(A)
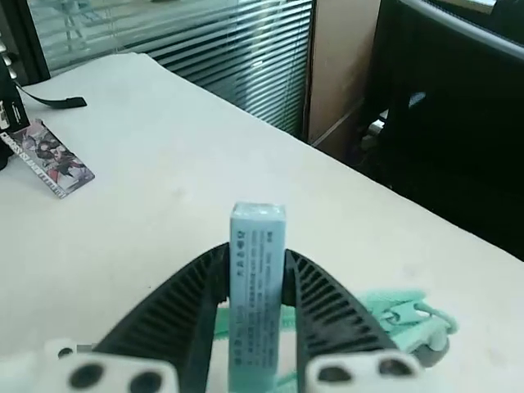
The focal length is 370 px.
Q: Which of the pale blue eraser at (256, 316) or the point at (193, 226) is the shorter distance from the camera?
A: The pale blue eraser at (256, 316).
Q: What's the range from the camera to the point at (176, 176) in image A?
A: 0.503 meters.
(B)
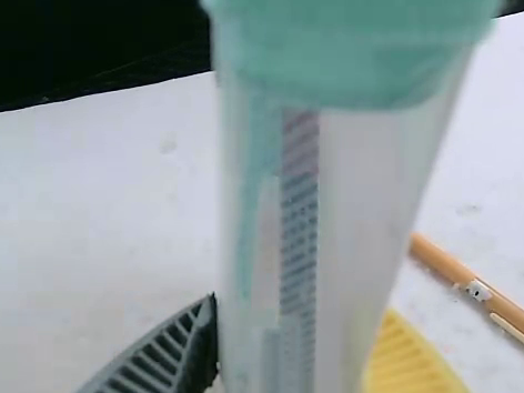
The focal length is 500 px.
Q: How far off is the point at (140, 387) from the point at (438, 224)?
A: 0.289 meters.
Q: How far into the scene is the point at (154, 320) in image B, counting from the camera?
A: 0.281 meters.
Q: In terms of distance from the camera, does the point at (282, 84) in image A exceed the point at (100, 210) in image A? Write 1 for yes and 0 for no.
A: 1
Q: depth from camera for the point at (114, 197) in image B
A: 0.368 meters.
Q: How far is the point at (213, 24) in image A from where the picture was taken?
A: 0.925 meters.
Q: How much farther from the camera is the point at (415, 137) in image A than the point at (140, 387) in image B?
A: 0.657 meters.
